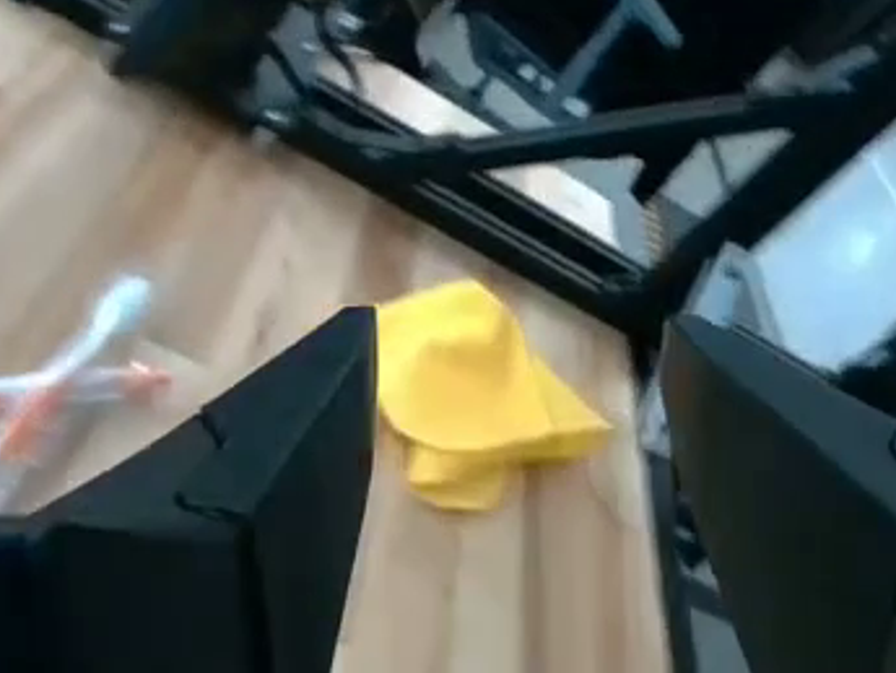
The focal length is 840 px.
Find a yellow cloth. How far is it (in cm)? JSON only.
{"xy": [468, 391], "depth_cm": 46.3}
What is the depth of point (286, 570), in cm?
6.7
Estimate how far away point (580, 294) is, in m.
0.632
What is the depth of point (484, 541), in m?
0.430
